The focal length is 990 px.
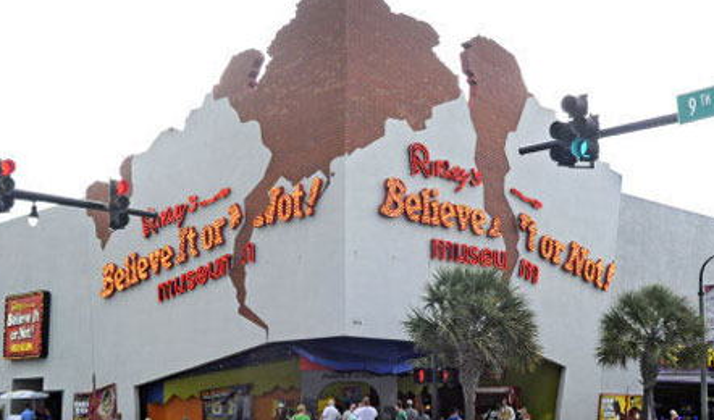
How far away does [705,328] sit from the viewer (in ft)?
99.6

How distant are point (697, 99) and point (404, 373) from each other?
18.7 meters

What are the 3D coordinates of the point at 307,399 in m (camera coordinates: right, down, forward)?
(-1.45, 5.61, 29.24)

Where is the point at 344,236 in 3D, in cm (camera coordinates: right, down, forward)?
(-33, 73, 2731)

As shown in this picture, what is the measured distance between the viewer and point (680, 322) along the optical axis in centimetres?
3032

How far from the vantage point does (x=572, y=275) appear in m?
34.3

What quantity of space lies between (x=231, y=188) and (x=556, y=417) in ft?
43.9

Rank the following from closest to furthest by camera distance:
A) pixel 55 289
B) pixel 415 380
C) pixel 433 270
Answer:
pixel 415 380, pixel 433 270, pixel 55 289

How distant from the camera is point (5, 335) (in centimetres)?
4264

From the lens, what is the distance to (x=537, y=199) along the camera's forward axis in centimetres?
3334

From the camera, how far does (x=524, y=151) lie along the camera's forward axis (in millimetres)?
14174

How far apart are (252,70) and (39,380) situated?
1756 cm

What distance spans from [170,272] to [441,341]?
12307mm

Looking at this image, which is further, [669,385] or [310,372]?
[669,385]

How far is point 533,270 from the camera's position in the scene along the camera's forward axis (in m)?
32.7

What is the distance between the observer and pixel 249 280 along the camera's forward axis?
30101 millimetres

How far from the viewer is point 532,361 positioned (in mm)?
25209

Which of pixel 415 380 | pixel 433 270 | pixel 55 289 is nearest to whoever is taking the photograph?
pixel 415 380

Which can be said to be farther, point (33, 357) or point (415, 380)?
point (33, 357)

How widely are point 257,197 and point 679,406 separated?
22665 millimetres

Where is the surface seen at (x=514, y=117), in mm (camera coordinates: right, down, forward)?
(5280, -3114, 33174)

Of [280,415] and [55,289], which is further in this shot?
[55,289]

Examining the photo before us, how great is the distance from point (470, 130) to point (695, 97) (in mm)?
19147
